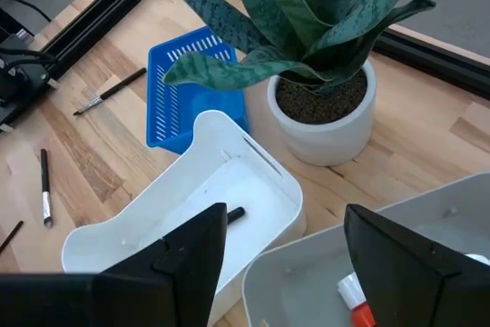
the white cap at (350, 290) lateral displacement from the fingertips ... right: 60 mm
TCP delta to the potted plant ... right: 21 mm, up: 65 mm, forward: 116 mm
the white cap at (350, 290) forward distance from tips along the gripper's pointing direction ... 83 mm
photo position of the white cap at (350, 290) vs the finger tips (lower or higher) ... lower
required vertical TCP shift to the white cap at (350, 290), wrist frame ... down: 115 mm
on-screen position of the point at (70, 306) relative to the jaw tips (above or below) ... below
